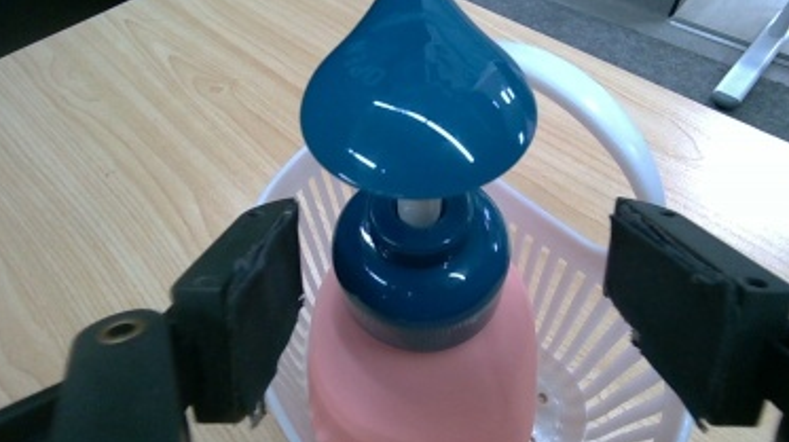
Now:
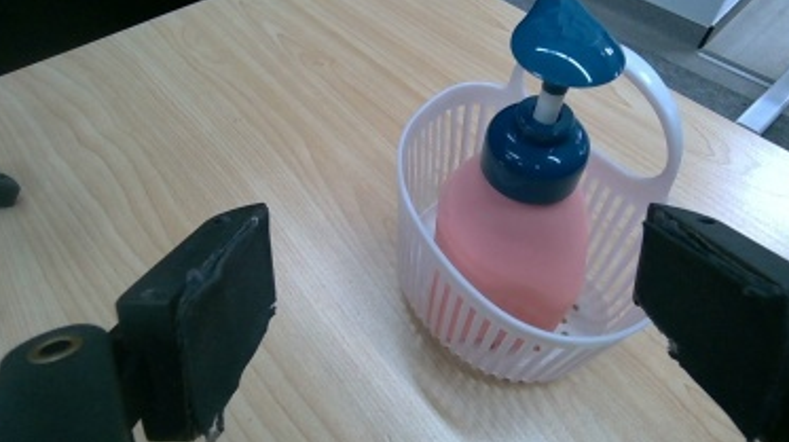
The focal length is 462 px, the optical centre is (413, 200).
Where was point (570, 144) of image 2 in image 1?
[475, 244]
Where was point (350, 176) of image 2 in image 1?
hidden
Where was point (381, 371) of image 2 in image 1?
out of view
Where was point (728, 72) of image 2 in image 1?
[702, 39]
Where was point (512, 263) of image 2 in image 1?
[416, 426]
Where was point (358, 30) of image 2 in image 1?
[266, 42]
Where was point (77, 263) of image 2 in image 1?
out of view
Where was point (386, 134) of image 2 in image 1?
hidden
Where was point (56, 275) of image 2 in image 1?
out of view
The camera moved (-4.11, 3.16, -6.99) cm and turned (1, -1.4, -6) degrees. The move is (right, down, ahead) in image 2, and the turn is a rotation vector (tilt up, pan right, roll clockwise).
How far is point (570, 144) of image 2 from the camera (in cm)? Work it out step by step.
Same point in image 1: (475, 244)
Lens distortion: small
Without the rotation = (475, 244) rotated by (-1, 1.4, 6) degrees = (481, 259)
Shift in y = 259 - 144 = 115 px
Pixels from centre = 259 - 200 = 59 px
Depth = (focal length · move down - pixels from centre · move ahead) / shift = (462 · 3.16 - 59 · (-6.99)) / 115 = (1459.92 - (-412.41)) / 115 = 1872.33 / 115 = 16.3 cm
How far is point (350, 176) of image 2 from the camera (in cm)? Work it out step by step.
Same point in image 1: hidden, so can't triangulate
Depth ≈ 32.3 cm
